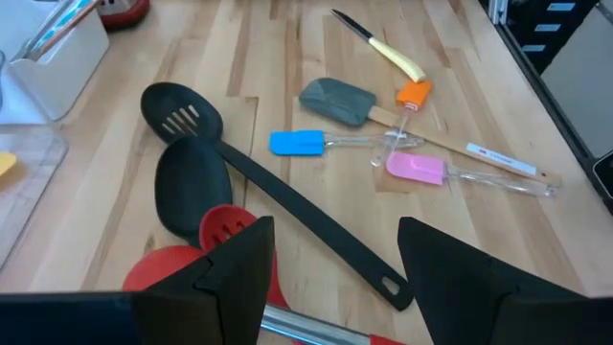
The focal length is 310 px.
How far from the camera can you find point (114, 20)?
0.461m

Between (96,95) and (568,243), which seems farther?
(96,95)

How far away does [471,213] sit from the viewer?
0.302 metres

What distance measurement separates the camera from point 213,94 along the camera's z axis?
39.7 centimetres

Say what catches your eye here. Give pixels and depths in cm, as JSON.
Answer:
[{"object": "black ladle", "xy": [192, 187], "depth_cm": 29.5}, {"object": "black slotted spoon", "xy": [182, 109], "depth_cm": 36.3}, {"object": "yellow-handled knife", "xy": [377, 43], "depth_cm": 45.0}, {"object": "pink scraper", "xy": [416, 168], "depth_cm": 32.7}, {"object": "blue scraper", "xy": [298, 142], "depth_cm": 34.5}]

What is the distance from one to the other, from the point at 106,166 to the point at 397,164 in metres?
0.312

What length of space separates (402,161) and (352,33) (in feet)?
0.817

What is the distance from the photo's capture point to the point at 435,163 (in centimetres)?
32.8

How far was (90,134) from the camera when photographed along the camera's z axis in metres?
0.358

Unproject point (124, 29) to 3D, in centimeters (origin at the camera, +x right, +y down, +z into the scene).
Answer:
(-28.8, -22.8, 48.0)

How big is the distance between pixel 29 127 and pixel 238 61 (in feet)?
0.865

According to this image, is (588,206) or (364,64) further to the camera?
(364,64)

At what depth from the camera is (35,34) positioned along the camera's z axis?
387 millimetres

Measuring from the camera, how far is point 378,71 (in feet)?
1.389

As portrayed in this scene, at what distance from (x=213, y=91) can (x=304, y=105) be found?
0.398 ft

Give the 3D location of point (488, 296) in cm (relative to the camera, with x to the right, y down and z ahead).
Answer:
(3.6, 2.4, 6.1)

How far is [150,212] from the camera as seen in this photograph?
302 millimetres

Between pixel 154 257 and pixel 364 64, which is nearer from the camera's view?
pixel 154 257
